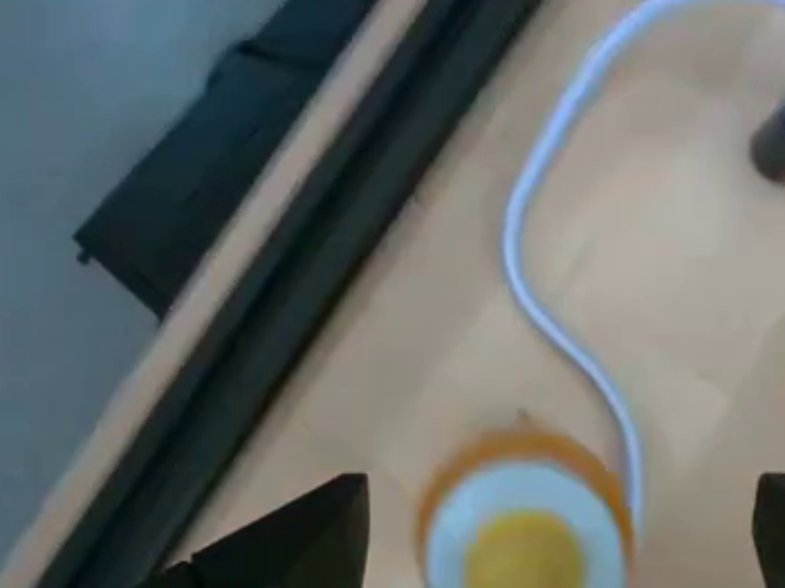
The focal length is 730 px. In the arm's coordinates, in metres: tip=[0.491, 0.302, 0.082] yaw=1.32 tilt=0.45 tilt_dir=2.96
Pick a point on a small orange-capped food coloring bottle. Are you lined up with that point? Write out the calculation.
Small orange-capped food coloring bottle: pixel (523, 546)
Where the gripper would land: (569, 508)
Gap right in the image ≈ -0.007 m
Gap up in the image ≈ -0.004 m
Image right, in the arm's axes = (cos(yaw), sin(yaw)) = (cos(1.32), sin(1.32)) = (0.248, 0.969)
Image up, in the arm's axes = (-sin(yaw), cos(yaw)) = (-0.969, 0.248)
Move = gap right × image right + gap up × image up = -0.007 × (0.248, 0.969) + (-0.004) × (-0.969, 0.248) = (0.002, -0.008) m
Goal = tip + move = (0.491, 0.302) + (0.002, -0.008) = (0.493, 0.294) m
Length of the move = √(0.002² + (-0.008)²) = 0.008 m
Lined up (within 0.02 m)? 0.008 < 0.02, so yes
